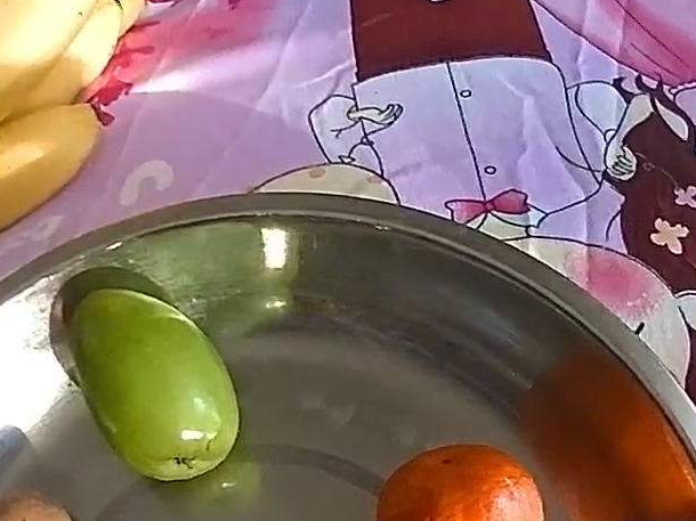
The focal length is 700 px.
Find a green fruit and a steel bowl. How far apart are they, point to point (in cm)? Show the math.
Green fruit: at (156, 392), depth ≈ 16.4 cm
Steel bowl: at (281, 217), depth ≈ 18.7 cm
Offset in the image plane ≈ 5.4 cm
Depth offset = 18.7 − 16.4 = 2.3 cm
Distance = √(offset in the image plane² + depth offset²) = √(5.4² + 2.3²) = 5.9 cm
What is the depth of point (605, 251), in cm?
20.3
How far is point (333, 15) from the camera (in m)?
0.28
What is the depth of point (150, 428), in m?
0.16
